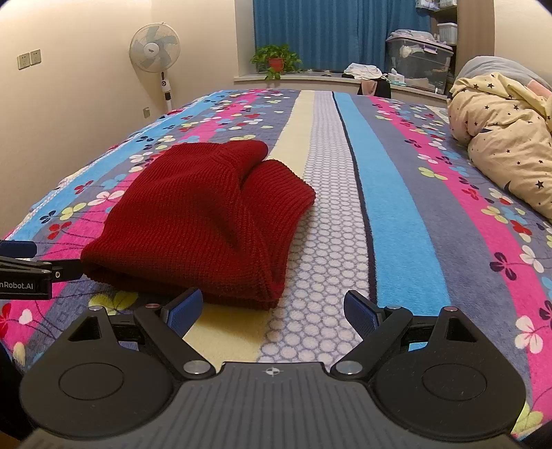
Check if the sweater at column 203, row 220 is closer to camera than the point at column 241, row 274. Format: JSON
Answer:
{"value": false}
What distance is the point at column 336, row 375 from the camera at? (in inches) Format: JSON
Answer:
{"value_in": 2}
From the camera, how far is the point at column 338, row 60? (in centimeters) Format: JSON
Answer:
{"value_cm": 214}
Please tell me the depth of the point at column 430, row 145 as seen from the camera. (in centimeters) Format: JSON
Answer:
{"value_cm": 72}
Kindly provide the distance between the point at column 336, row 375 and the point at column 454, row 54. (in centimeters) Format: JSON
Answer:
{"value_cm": 256}
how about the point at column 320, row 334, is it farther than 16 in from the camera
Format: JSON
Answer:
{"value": false}
